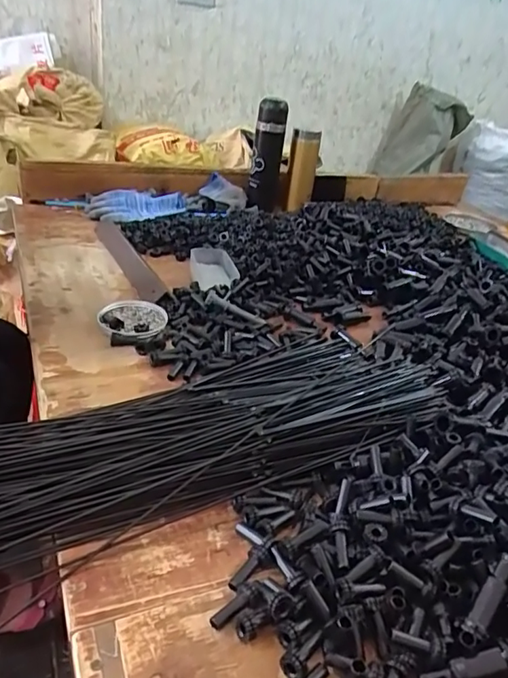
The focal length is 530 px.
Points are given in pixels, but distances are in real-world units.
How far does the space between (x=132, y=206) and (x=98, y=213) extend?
0.219 feet

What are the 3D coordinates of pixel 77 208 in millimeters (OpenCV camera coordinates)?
(-349, -258, 1058)

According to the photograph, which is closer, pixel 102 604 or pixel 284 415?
pixel 102 604

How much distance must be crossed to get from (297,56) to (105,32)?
2.921ft

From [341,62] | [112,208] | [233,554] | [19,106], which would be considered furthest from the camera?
[341,62]

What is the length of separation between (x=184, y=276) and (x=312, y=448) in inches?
17.90

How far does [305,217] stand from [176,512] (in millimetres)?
718

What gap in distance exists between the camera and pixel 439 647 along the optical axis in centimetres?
36.5

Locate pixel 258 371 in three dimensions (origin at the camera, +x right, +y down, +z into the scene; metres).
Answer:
(0.005, 0.039, 0.633)

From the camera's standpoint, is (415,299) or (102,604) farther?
(415,299)

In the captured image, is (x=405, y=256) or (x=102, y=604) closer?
(x=102, y=604)

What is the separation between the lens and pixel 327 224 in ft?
3.37

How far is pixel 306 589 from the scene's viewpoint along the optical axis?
392 millimetres

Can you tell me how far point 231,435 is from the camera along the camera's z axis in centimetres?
50.3

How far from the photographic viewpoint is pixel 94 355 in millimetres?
657

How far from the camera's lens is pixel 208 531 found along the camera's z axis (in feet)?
1.49

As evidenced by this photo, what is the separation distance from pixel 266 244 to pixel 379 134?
2109mm

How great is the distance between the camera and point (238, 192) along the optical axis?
43.97 inches

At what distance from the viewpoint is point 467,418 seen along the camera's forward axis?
552 mm

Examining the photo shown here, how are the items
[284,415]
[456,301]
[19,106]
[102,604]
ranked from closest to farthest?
[102,604] → [284,415] → [456,301] → [19,106]

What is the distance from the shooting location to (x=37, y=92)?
2006mm

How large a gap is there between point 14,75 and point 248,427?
6.228 feet

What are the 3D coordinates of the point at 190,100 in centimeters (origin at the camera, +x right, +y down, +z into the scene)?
(-29.9, -111.9, 251.0)
